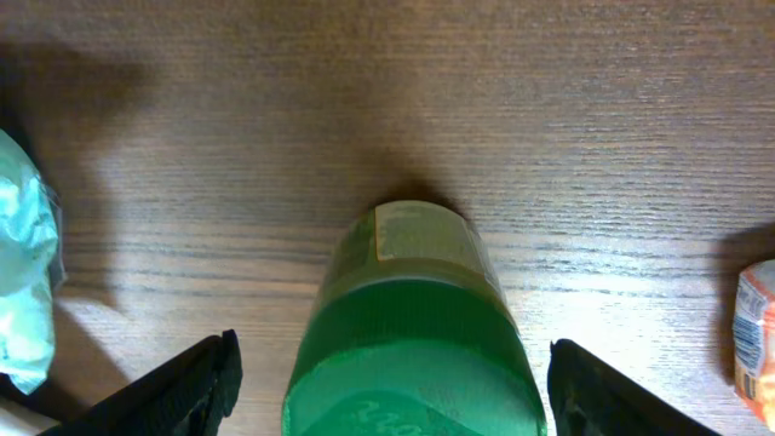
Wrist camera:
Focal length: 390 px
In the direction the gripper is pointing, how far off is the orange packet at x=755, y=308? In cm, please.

6 cm

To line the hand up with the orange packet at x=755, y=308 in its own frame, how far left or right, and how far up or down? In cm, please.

Right: 15 cm; down: 3 cm

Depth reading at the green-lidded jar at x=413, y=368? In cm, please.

8 cm

